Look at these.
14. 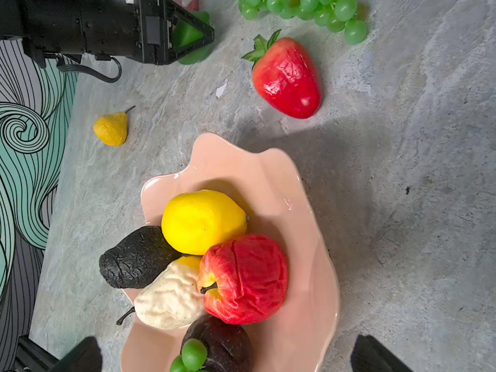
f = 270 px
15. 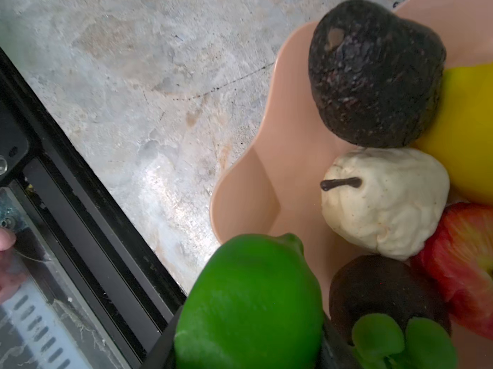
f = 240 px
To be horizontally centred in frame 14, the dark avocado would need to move right.
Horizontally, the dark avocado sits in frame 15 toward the right.
